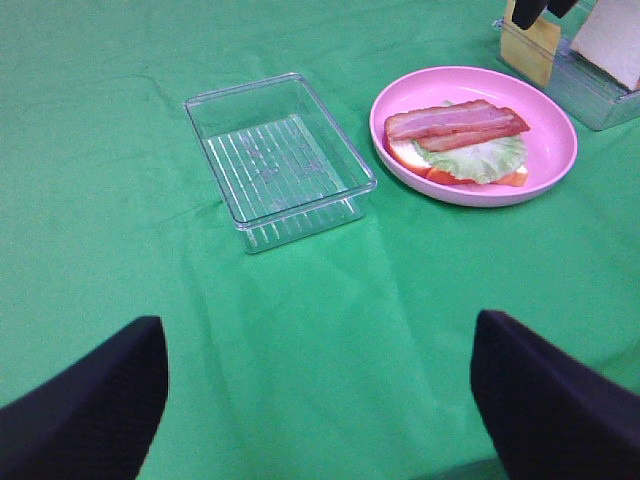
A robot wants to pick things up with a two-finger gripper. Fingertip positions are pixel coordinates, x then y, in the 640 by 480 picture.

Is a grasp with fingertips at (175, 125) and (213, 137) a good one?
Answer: Yes

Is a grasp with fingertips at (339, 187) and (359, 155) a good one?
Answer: No

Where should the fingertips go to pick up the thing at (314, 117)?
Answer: [[314, 157], [362, 148]]

